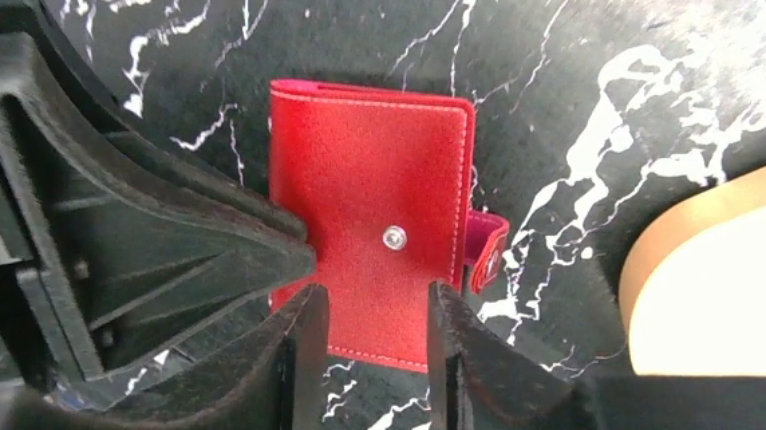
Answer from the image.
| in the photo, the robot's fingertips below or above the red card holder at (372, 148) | below |
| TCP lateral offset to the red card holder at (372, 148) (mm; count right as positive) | -2 |
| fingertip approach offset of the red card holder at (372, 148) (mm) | 68 |
